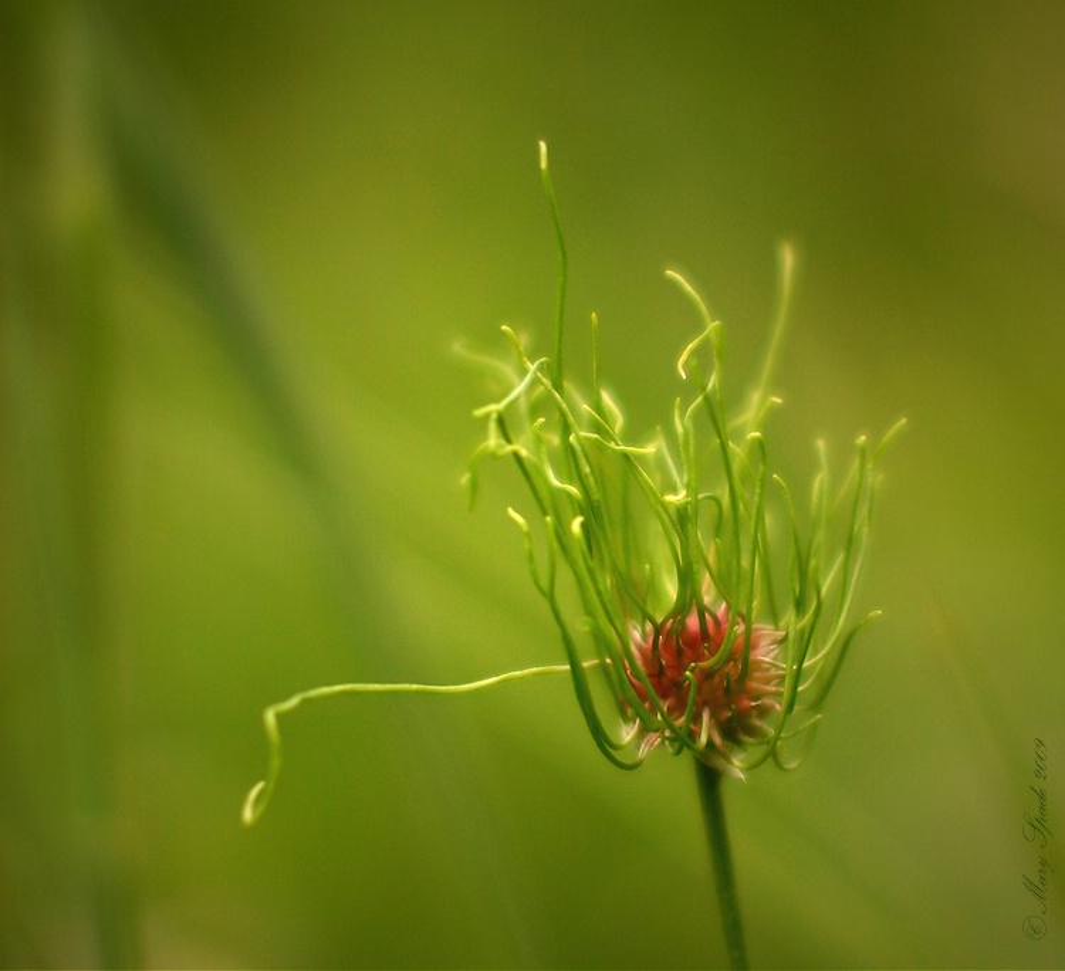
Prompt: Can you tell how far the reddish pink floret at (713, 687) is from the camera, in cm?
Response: Its depth is about 22.1cm.

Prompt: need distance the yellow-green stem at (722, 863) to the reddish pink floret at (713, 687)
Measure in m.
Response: 0.029m

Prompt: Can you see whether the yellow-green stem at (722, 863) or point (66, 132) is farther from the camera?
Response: Point (66, 132), it's more distant.

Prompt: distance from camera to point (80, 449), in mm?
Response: 268mm.

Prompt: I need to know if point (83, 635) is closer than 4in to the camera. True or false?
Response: false

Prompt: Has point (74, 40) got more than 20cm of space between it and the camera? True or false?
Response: true

